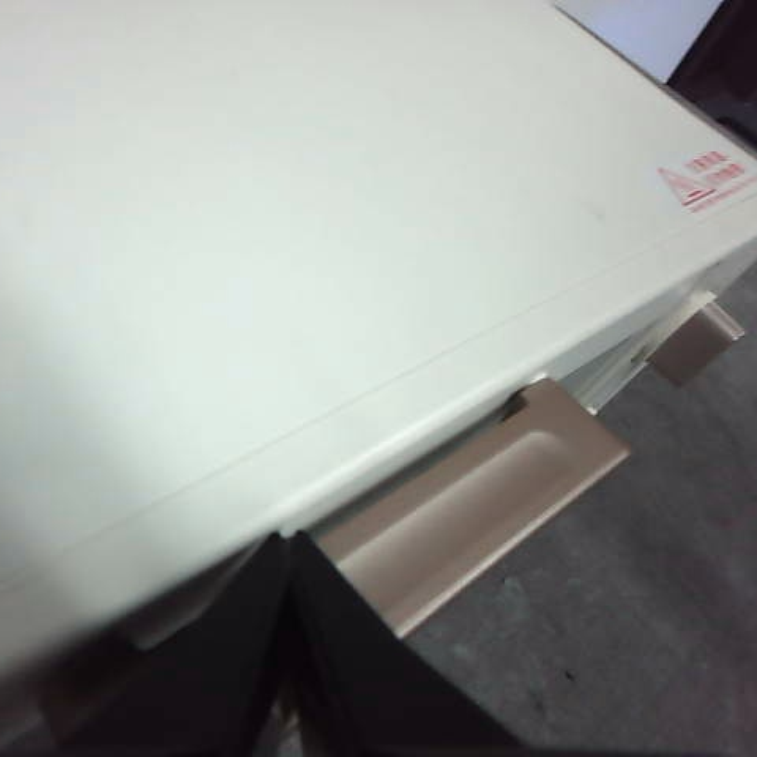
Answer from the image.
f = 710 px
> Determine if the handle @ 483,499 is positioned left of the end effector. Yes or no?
no
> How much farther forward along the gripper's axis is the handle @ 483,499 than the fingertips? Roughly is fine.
3 cm
